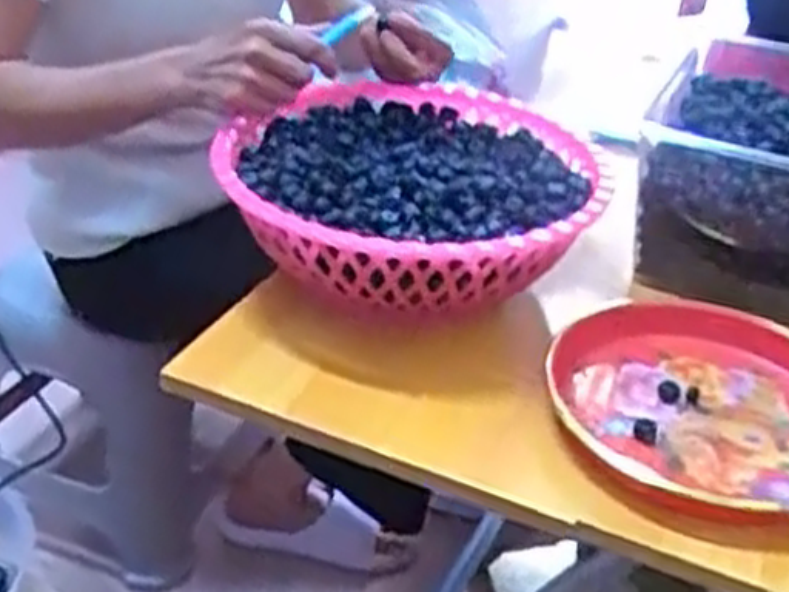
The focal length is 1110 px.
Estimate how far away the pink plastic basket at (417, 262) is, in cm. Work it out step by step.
Endpoints: (212, 173), (615, 188)
Physical size ≈ 31.8 cm
Apparent size = √((615 - 212)² + (188 - 173)²) = 403 px
Distance = focal length · physical size / apparent size = 1110 · 31.8 / 403 = 87.6 cm
